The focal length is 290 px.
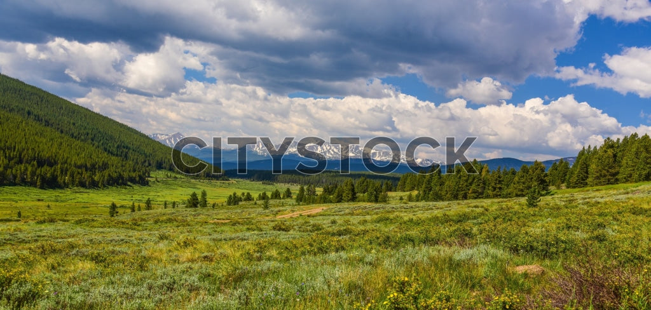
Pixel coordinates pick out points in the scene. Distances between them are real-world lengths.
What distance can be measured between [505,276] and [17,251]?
18.2 m

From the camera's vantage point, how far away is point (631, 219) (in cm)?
1332

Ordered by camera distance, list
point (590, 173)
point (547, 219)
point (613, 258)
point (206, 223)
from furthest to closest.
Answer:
1. point (590, 173)
2. point (206, 223)
3. point (547, 219)
4. point (613, 258)

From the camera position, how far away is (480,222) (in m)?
18.4

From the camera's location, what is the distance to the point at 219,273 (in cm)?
679

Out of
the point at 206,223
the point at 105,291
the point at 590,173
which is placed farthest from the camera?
the point at 590,173

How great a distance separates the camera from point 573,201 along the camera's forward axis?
29875mm

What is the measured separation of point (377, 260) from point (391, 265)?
3.25ft

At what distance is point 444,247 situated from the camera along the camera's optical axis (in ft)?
28.5

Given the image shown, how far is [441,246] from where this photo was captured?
28.9 ft

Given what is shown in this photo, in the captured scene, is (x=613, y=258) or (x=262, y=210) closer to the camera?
(x=613, y=258)

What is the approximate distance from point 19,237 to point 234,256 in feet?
62.3

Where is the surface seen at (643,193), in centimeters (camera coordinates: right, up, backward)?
(3298, -399, -2977)

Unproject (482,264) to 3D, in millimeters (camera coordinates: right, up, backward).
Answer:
(3594, -2515, -6586)

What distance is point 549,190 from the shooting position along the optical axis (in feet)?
218

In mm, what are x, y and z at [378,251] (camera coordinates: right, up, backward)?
(1700, -3105, -9195)

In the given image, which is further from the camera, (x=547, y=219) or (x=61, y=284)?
(x=547, y=219)

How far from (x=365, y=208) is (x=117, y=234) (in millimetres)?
36309

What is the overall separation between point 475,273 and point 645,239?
6.42 metres

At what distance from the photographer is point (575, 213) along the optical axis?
18188 mm

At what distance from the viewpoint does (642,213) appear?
1606 cm

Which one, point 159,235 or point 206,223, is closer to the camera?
point 159,235

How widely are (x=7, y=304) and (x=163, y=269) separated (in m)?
3.03
